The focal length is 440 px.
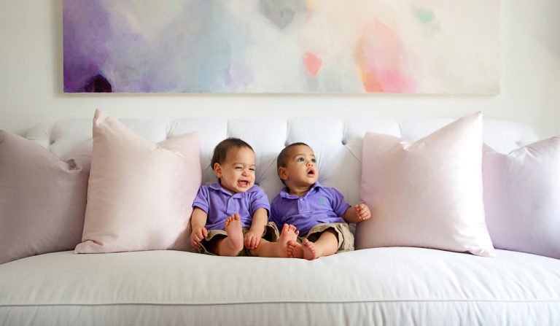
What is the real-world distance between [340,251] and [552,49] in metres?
1.66

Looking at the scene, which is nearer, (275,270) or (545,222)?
(275,270)

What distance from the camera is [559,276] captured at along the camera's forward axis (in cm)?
123

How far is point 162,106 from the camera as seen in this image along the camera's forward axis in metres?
2.22

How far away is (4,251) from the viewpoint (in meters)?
1.47

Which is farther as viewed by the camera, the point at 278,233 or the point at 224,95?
the point at 224,95

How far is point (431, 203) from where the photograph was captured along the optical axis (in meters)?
1.54

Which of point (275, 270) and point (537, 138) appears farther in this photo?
point (537, 138)

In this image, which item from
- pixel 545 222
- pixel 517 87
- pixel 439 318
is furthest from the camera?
pixel 517 87

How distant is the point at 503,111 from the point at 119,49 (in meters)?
1.97

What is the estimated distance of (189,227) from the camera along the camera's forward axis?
1.64m

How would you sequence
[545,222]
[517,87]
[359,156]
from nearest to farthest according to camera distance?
[545,222] < [359,156] < [517,87]

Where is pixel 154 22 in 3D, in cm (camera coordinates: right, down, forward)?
(-61, -69, 217)

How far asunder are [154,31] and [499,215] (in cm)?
173

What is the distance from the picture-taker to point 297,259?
1328 mm

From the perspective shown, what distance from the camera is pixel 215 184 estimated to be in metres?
1.81

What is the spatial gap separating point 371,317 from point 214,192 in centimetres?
87

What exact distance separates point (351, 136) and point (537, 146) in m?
0.72

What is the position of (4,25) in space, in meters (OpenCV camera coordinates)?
(-1.36, -0.68, 2.19)

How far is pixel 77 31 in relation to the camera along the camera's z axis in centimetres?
217

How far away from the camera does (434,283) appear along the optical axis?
3.86 ft

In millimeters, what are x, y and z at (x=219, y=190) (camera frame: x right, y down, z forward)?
(-240, 111, 1775)

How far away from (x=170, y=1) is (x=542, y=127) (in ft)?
6.62
